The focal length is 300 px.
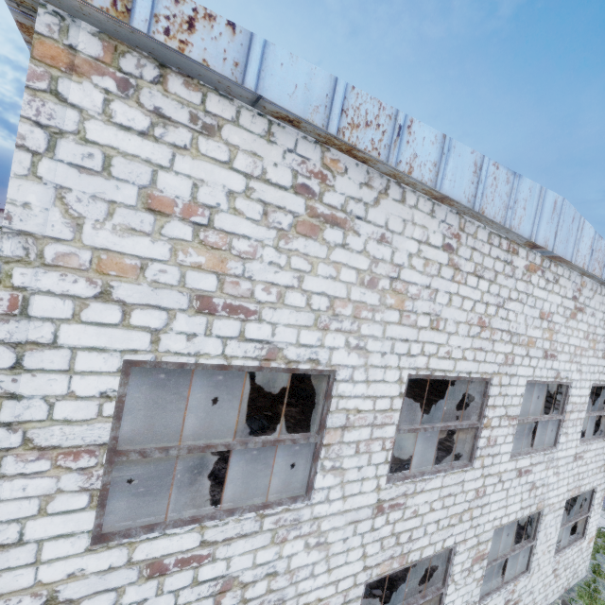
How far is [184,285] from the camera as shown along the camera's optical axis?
3.45m

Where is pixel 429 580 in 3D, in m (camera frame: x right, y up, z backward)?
(4.23, -9.27, -10.07)

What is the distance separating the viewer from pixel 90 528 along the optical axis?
3.28 meters

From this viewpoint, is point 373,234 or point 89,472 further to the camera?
point 373,234

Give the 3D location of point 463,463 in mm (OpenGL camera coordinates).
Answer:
(3688, -3688, -6922)

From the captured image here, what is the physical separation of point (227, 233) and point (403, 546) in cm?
686

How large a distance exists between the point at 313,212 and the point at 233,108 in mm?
1529

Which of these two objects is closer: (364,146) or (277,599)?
(364,146)

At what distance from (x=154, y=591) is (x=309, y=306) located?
4.02m

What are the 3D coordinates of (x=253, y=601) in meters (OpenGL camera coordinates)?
(-0.72, -4.40, -4.45)

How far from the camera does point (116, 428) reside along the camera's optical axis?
3.32 m

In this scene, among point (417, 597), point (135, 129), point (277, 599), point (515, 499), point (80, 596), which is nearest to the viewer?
point (135, 129)

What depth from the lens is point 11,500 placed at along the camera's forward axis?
292cm

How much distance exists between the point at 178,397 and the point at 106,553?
282 inches

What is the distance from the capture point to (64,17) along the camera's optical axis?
2691 mm

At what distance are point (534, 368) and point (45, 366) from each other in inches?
390

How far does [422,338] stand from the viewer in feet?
18.3

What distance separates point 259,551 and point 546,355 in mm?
8397

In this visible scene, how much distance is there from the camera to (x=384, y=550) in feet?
18.9

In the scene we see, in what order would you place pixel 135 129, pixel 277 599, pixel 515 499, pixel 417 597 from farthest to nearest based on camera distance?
1. pixel 515 499
2. pixel 417 597
3. pixel 277 599
4. pixel 135 129

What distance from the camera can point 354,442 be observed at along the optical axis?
16.6ft

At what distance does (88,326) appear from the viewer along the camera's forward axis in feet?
10.0
